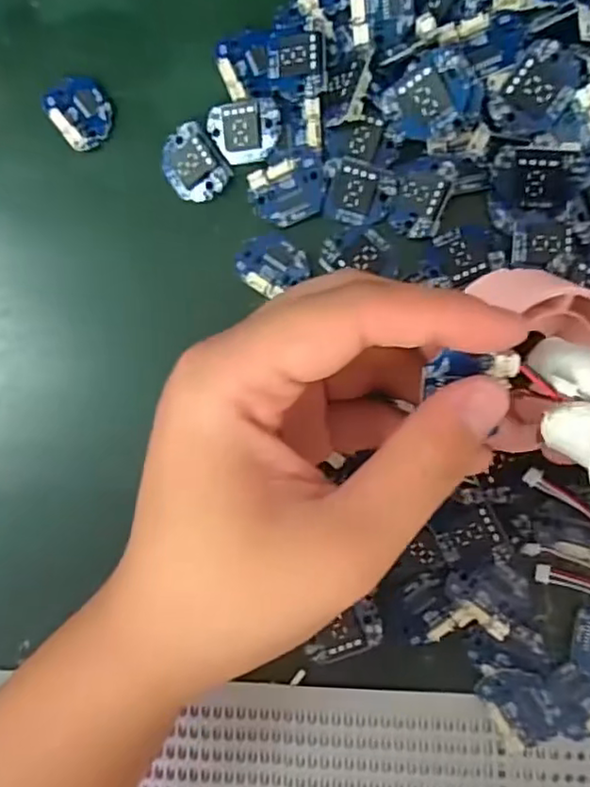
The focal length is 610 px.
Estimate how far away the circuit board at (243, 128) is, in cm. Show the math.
Opposite edges: (206, 129), (281, 129)
Actual span ≈ 2.8 cm
Apparent span = 281 - 206 = 75 px
Depth = focal length * actual span / apparent span = 610 * 2.8 / 75 = 22.8 cm
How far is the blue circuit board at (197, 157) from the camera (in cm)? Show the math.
Opposite edges: (169, 134), (214, 199)
Actual span ≈ 3.0 cm
Apparent span = sqrt((214 - 169)^2 + (199 - 134)^2) = 79 px
Depth = focal length * actual span / apparent span = 610 * 3.0 / 79 = 23.2 cm
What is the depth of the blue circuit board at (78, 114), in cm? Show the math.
Opposite edges: (60, 82), (105, 142)
Actual span ≈ 3.0 cm
Apparent span = sqrt((105 - 60)^2 + (142 - 82)^2) = 75 px
Depth = focal length * actual span / apparent span = 610 * 3.0 / 75 = 24.4 cm
